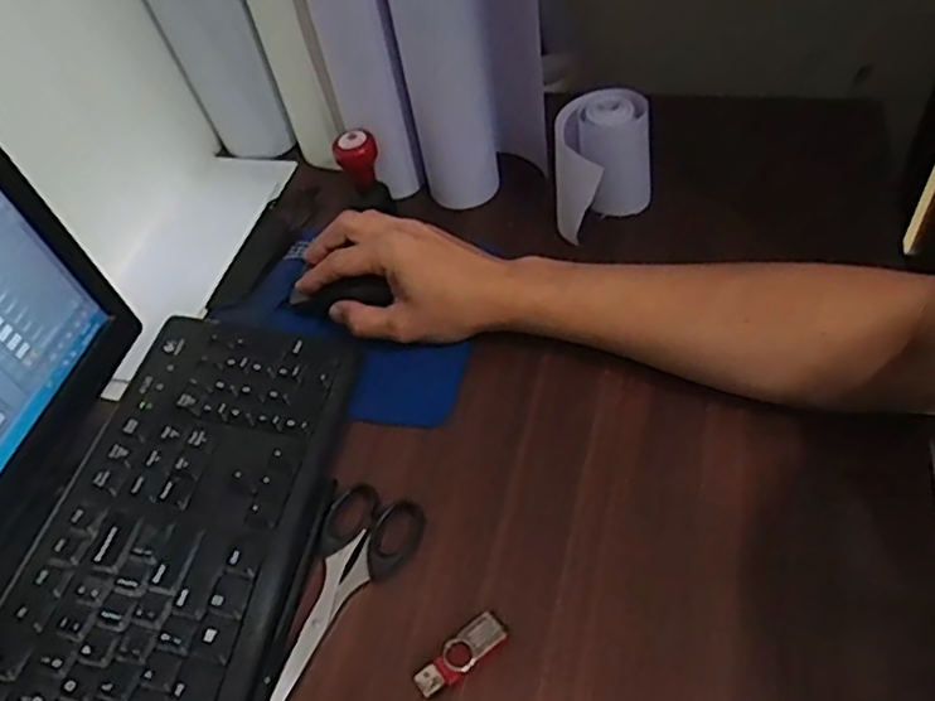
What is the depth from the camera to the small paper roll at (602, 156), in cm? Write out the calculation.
Opposite edges: (573, 99), (577, 244)
Physical size across the view ~ 11.0 cm
Apparent size = sqrt((577 - 573)**2 + (244 - 99)**2) = 145 px
Focal length ~ 750 px
Depth = focal length * physical size / apparent size = 750 * 11.0 / 145 = 56.9 cm
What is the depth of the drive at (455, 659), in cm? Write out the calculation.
Opposite edges: (419, 691), (499, 619)
Physical size across the view ~ 5.6 cm
Apparent size = sqrt((499 - 419)**2 + (691 - 619)**2) = 108 px
Depth = focal length * physical size / apparent size = 750 * 5.6 / 108 = 38.9 cm
